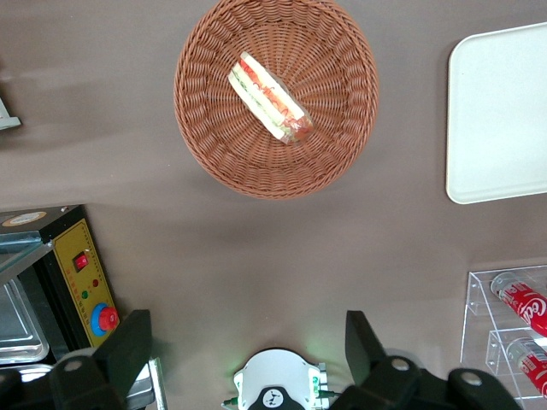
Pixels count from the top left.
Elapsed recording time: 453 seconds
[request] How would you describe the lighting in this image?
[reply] The scene is lit by fairly even, soft light, with faint shadows visible on the grey surface.
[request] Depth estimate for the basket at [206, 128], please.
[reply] It's roughly 522 mm from the lens.
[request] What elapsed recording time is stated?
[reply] The stated elapsed recording time is 453 seconds.
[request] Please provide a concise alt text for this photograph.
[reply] A wrapped sandwich lies in a round woven basket on a grey surface, with a pale tray, bottles in a clear rack and a black and yellow appliance nearby.
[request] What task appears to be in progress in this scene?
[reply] A robot appears to be handling a packaged sandwich, either placing it in or retrieving it from a woven basket, although the gripper is not holding it at this moment.
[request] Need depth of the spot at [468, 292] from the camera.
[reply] Approximately 647 mm.
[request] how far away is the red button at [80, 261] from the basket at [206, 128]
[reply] Straight line: 314 mm.
